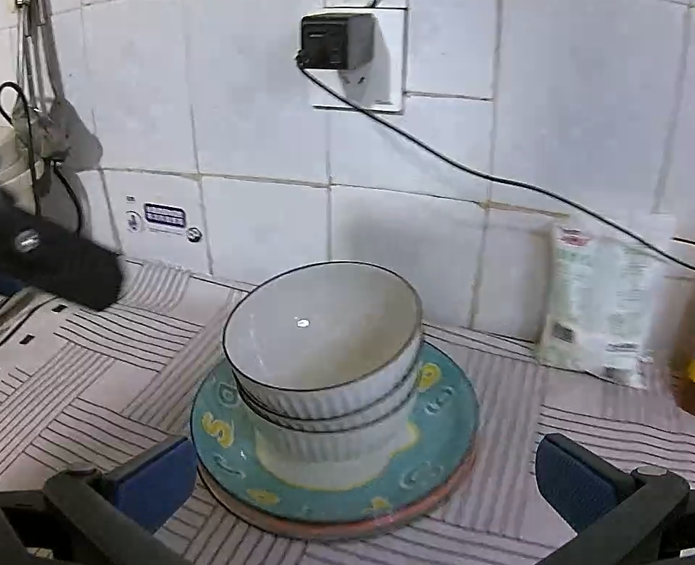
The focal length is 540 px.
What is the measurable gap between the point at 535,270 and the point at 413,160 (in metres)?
0.152

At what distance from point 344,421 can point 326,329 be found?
70 millimetres

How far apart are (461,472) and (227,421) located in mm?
171

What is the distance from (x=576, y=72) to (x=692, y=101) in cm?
10.3

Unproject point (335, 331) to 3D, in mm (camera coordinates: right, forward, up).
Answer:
(-8, 351, -32)

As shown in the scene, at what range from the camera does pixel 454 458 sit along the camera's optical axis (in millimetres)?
328

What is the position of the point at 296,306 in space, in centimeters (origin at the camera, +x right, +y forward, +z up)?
(-3.5, 36.3, -1.6)

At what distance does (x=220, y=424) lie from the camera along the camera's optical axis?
1.228ft

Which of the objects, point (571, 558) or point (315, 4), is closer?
point (571, 558)

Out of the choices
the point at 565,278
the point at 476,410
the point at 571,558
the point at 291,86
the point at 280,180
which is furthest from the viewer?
the point at 280,180

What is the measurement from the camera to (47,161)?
56.1 cm

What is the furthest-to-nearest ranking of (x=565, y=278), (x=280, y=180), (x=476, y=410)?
(x=280, y=180), (x=565, y=278), (x=476, y=410)

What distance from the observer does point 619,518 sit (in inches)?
2.71

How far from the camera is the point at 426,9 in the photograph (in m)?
0.408

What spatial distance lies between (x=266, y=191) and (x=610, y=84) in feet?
1.128

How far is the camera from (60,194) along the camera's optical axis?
0.627 meters

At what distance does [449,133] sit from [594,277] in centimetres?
17.5

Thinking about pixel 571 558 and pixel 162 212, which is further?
pixel 162 212

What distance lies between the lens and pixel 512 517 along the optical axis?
32.4 cm

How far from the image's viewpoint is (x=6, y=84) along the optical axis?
522 mm

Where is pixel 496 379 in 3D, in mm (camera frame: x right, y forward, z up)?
(129, 452, -83)

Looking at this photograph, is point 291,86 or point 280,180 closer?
point 291,86

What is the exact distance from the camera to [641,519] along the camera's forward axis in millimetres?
68
